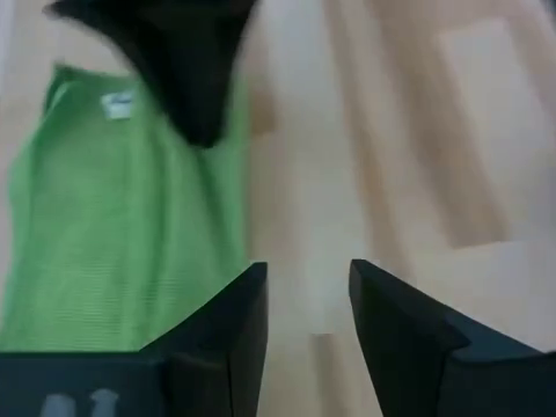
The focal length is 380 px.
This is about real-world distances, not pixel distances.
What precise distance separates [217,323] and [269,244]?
10.5cm

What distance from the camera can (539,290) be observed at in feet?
0.476

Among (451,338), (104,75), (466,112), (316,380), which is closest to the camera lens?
(451,338)

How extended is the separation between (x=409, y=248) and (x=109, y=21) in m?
0.149

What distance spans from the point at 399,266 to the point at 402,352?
0.297ft

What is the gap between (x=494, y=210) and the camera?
158 millimetres

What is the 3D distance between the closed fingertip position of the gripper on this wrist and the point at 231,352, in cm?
5.4

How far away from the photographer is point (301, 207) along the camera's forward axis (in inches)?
6.90

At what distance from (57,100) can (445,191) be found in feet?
0.711

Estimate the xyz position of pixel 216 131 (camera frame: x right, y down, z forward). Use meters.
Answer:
(-0.030, -0.037, 0.182)

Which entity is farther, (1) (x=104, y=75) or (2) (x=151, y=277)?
(1) (x=104, y=75)

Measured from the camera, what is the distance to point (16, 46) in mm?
257

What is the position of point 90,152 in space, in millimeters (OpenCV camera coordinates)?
(-105, -31, 208)

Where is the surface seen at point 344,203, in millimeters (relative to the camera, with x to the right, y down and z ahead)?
(30, -2, 172)

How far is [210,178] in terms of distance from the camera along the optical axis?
0.187 meters

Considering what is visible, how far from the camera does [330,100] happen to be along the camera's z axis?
0.192m

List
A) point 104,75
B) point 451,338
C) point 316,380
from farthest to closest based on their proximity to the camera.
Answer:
point 104,75, point 316,380, point 451,338

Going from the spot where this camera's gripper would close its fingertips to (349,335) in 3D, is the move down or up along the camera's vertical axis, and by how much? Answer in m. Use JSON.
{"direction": "down", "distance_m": 0.032}

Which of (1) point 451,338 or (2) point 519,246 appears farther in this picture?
(2) point 519,246

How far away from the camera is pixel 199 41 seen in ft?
0.478

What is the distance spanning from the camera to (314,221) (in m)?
0.172

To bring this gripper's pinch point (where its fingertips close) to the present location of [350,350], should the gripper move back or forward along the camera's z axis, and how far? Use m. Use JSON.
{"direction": "forward", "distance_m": 0.041}

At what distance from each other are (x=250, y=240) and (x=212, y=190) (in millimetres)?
32

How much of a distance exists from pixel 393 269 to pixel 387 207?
0.027 m

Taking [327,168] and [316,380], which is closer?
[316,380]

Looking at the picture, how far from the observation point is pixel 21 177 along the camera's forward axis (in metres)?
0.208

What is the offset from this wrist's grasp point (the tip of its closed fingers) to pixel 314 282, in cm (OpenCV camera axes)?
(0.7, 1.2, 5.3)
